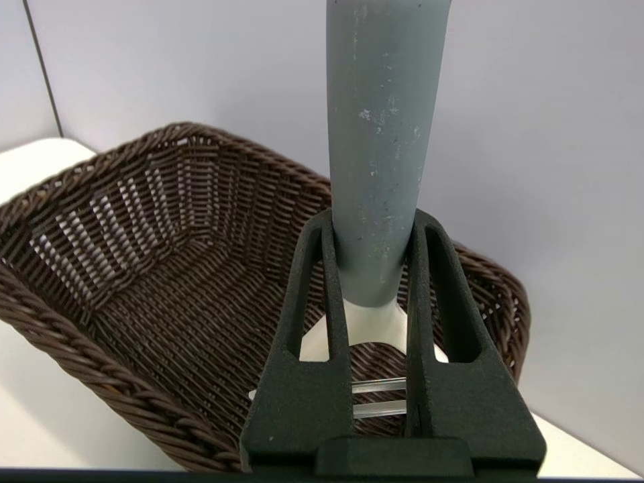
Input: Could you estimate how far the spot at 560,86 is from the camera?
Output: Looks like 8.2 inches.
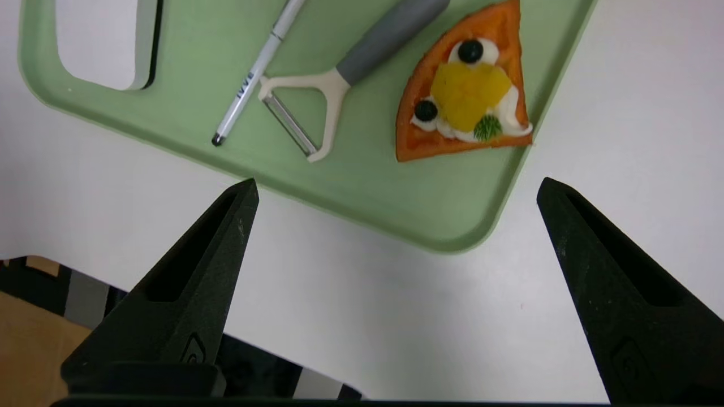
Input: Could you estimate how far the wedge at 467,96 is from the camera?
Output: Looks like 7.8 inches.
